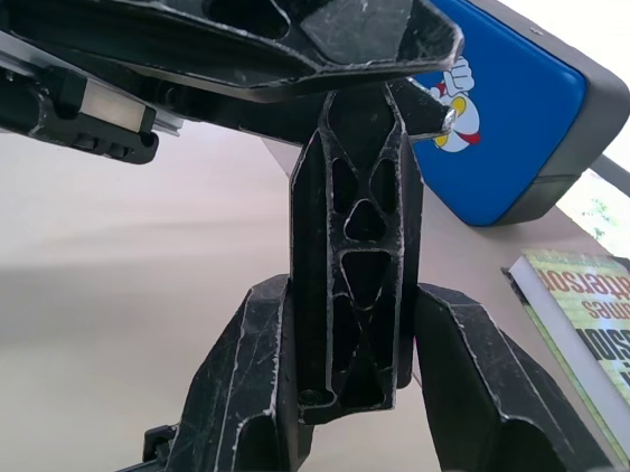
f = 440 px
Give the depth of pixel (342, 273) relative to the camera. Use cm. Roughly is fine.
9 centimetres.

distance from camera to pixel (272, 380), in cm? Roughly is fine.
6 centimetres.

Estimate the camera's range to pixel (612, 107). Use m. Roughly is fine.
0.38 metres.

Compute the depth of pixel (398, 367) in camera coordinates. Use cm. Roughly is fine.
9 centimetres.

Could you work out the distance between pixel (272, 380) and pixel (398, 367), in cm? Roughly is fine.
4 centimetres.

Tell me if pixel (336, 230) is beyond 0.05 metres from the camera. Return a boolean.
True

